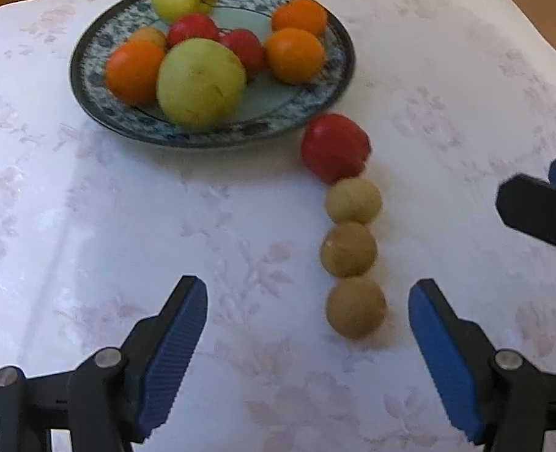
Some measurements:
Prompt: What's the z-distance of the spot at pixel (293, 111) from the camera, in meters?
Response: 0.193 meters.

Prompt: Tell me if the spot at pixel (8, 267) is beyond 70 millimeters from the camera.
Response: Yes.

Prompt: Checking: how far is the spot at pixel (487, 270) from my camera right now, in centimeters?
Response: 17.0 centimeters.

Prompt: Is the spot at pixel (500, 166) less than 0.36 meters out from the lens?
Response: Yes.

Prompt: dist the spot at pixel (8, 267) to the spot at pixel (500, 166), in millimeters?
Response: 279 millimeters.

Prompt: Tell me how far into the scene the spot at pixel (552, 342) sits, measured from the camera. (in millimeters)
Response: 152 millimeters.

